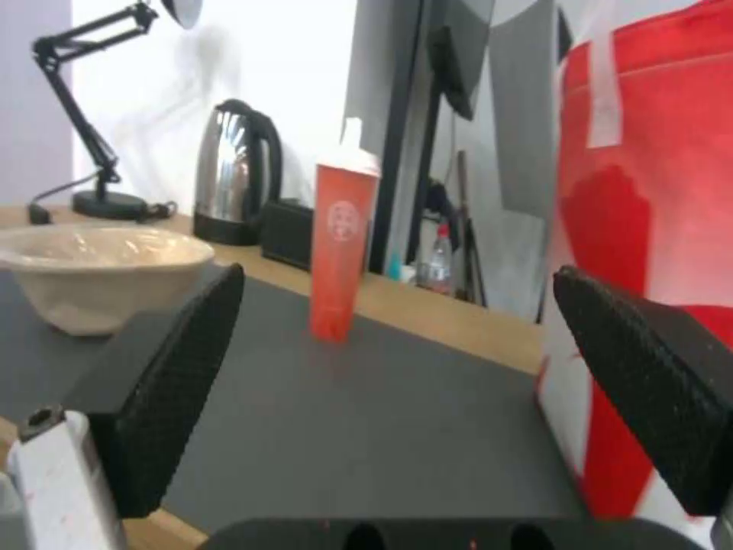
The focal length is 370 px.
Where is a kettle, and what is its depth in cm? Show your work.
Location: (233, 186)
Opposite edges: (198, 169), (281, 176)
Size in pixels = sqrt((281 - 198)^2 + (176 - 169)^2) = 83 px
Physical size ≈ 19.1 cm
Distance = focal length * physical size / size in pixels = 370 * 19.1 / 83 = 85.1 cm
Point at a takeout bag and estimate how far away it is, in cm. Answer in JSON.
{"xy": [645, 203], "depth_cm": 23.4}
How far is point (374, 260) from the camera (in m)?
1.011
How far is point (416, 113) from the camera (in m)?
1.179
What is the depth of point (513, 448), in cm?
37.1
